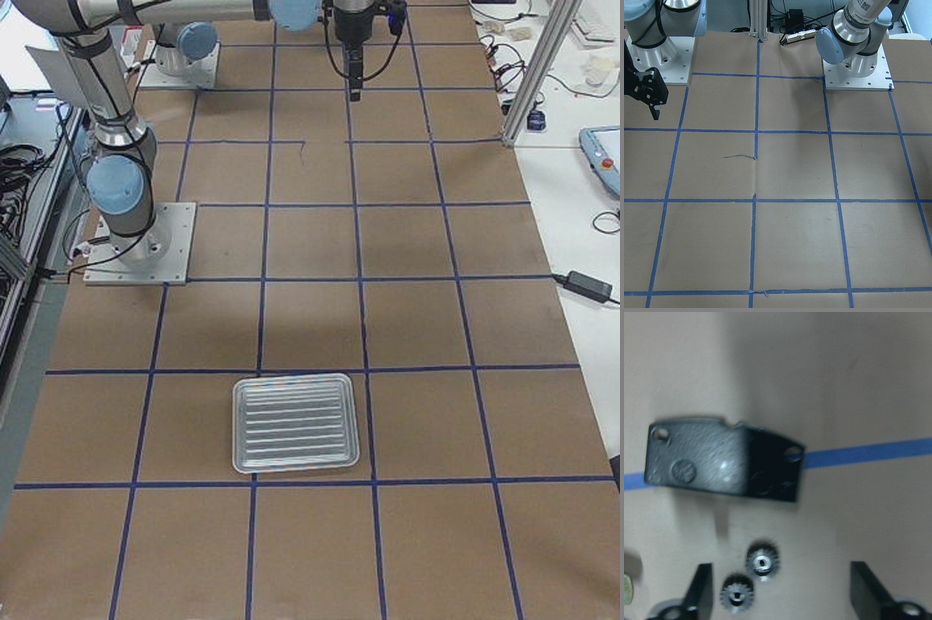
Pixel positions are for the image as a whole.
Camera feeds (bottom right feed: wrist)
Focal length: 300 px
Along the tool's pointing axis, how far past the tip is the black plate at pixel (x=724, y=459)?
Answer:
14 mm.
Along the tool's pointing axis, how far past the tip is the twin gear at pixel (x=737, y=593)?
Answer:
28 mm.
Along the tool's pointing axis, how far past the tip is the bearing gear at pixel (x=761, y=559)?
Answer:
28 mm.
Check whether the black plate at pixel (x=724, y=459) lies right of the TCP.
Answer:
No.
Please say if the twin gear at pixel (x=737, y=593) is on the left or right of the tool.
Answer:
Left.
